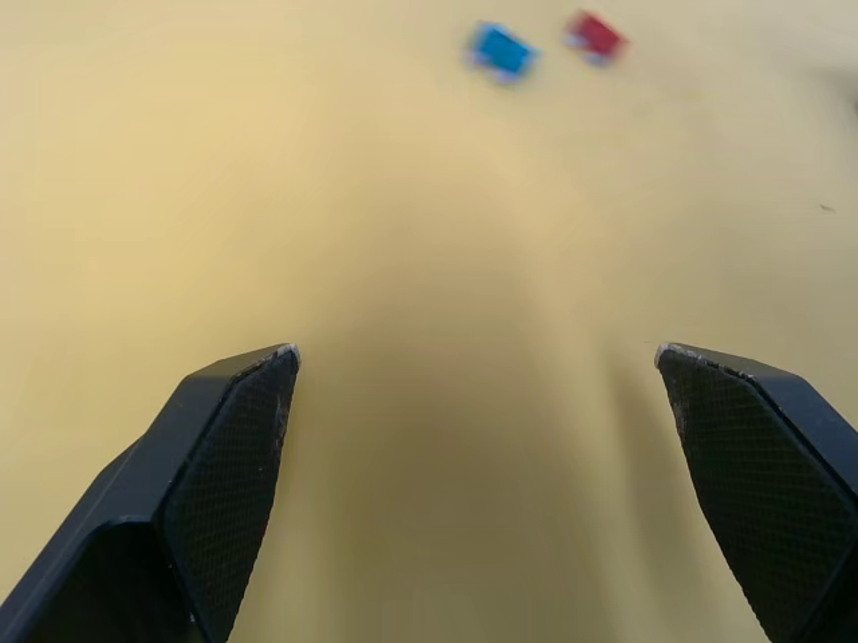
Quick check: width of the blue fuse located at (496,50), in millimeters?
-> 12 millimeters
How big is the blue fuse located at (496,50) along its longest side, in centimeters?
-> 2.0 centimeters
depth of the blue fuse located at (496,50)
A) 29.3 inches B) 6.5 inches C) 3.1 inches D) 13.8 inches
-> B
